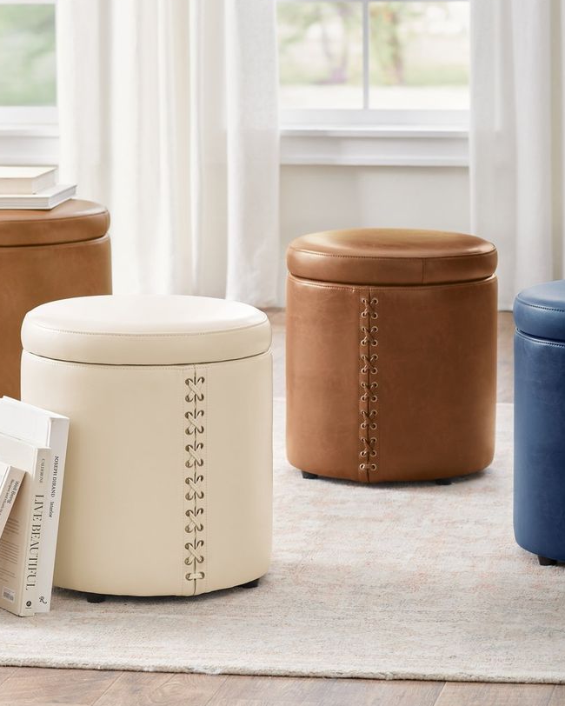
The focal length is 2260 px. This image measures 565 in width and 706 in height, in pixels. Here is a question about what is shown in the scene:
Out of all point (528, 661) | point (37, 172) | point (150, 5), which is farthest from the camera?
point (150, 5)

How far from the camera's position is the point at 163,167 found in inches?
321

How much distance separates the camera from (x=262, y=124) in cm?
798

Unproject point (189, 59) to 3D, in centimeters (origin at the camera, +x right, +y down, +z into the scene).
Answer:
(-34, -106, 815)

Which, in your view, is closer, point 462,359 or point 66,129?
point 462,359

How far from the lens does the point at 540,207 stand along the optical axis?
7794 mm

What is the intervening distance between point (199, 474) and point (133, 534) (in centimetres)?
14

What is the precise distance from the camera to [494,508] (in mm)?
4404

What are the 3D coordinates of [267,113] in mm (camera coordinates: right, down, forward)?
(-54, -844, 7966)

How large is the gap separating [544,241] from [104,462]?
459 centimetres

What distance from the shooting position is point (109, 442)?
3.43 m

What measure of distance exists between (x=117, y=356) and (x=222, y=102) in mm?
4759

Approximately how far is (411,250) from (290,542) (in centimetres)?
74

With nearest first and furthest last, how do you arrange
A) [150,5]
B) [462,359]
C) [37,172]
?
[462,359] < [37,172] < [150,5]

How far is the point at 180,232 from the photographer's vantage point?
27.1ft

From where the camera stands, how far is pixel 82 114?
8186 mm

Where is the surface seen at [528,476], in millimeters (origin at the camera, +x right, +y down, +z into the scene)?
(407, 204, 3741)

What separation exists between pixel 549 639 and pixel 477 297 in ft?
4.62

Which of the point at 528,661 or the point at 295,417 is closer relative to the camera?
the point at 528,661

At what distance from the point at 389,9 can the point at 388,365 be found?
410 cm

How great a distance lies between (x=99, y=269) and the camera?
5455 millimetres

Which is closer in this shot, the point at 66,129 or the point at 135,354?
the point at 135,354

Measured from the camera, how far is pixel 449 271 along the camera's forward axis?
451cm
